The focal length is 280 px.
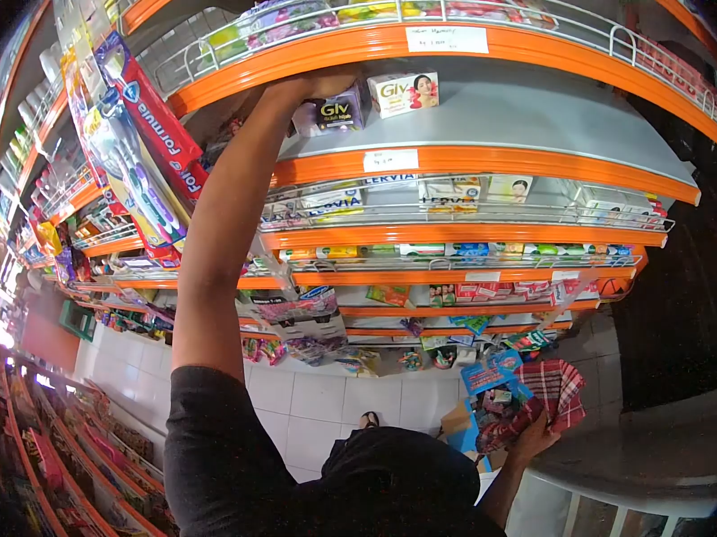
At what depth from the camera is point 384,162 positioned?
1.051 feet

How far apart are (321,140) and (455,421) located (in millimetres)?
1047

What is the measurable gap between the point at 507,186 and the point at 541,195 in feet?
0.322

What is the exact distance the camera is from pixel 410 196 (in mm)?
458

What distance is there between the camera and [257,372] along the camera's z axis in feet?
4.619

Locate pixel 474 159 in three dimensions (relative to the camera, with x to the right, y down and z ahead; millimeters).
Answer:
(141, -134, 296)

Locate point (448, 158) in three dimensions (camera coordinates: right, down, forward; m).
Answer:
(0.108, -0.134, 0.303)

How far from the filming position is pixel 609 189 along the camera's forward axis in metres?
0.314

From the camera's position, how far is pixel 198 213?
23.7 centimetres

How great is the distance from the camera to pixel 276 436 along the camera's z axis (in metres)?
1.256

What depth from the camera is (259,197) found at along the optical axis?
0.921 feet

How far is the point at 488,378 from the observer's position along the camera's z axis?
3.060 ft

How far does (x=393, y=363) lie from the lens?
1284 millimetres

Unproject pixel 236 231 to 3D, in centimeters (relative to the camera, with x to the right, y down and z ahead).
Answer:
(-12.3, -3.8, 25.6)
